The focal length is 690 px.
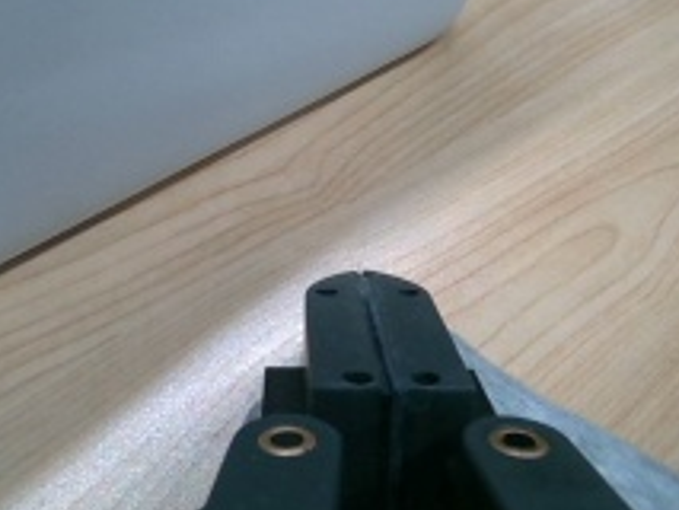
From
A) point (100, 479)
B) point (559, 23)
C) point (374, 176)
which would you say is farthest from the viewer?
point (559, 23)

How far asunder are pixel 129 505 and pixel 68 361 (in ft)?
0.105

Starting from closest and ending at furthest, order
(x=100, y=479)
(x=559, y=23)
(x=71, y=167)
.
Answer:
(x=100, y=479) → (x=71, y=167) → (x=559, y=23)

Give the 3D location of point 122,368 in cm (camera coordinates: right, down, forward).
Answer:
(-4.2, 2.2, 13.1)

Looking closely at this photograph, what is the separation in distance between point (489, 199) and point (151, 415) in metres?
0.106

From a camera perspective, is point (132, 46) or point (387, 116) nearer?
point (132, 46)

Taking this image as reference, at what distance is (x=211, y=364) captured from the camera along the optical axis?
135 mm

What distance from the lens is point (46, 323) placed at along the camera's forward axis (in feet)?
0.439

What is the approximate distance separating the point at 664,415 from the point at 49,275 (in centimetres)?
13.4

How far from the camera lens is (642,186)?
204 mm

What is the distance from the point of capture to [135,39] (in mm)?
128

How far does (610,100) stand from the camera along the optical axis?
23.3 cm

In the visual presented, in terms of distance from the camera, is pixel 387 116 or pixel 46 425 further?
pixel 387 116

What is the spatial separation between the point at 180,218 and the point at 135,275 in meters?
0.020

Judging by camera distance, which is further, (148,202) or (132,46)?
(148,202)

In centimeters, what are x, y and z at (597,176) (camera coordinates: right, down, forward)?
(7.3, -2.2, 20.3)

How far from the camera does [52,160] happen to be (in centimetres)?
13.0

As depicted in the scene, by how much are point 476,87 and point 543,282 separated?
0.079 metres

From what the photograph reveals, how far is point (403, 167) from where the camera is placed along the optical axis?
0.189 metres

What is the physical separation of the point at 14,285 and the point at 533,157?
0.467 feet

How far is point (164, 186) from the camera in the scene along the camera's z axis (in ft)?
0.546

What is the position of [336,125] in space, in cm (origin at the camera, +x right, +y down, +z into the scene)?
(-0.1, -3.6, 19.6)

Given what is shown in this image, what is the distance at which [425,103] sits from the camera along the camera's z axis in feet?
0.693
